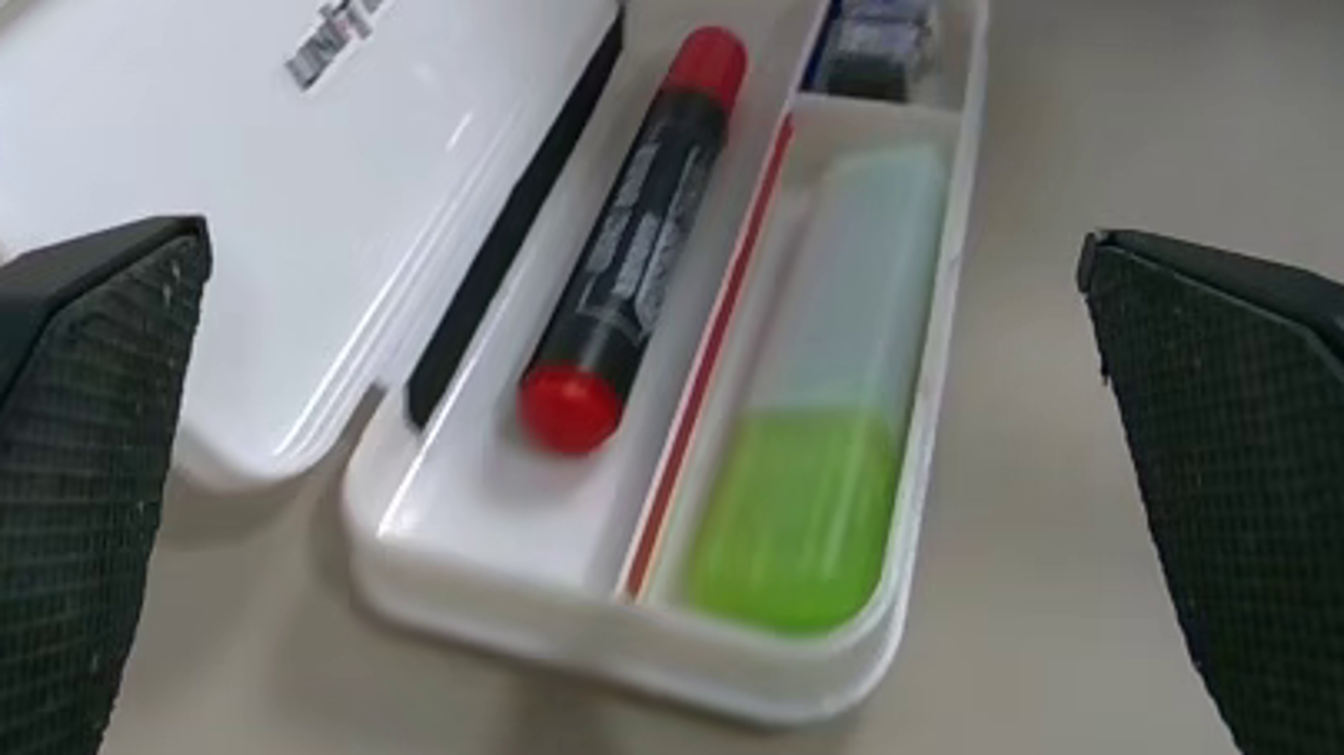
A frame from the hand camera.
If the red marker at x=573, y=394 were nudged slightly rightward in the image, would it get farther sideways from the green marker at x=786, y=553?
Answer: no
To grab the red marker at x=573, y=394 from the side while staying clear of the green marker at x=786, y=553, approach from its right or left side, camera's view?
Answer: left
